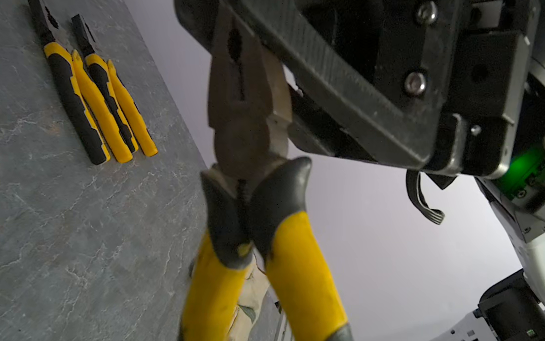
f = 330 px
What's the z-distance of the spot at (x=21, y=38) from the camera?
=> 0.392 m.
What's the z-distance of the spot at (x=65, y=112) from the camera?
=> 0.396 m.
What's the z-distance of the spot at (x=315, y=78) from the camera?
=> 0.081 m.
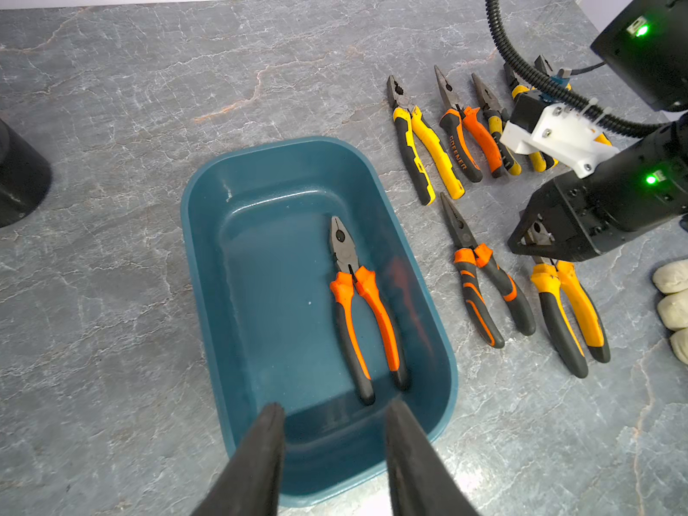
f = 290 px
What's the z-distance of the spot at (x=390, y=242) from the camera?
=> 0.258 m.
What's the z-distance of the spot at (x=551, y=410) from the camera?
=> 0.288 m.
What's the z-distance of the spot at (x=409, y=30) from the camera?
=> 0.444 m.
